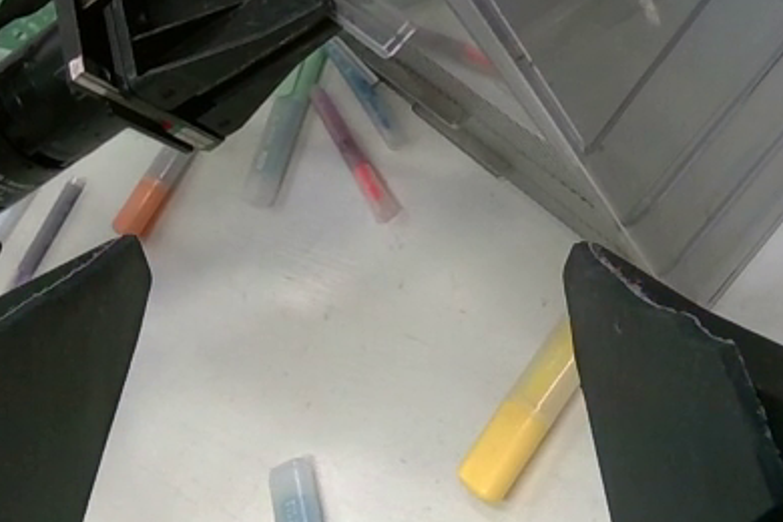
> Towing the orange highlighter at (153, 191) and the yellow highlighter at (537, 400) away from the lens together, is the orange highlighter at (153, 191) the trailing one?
No.
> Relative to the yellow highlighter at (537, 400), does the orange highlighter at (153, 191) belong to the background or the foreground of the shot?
The background.
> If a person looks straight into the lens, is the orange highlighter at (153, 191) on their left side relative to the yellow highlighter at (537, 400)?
No.
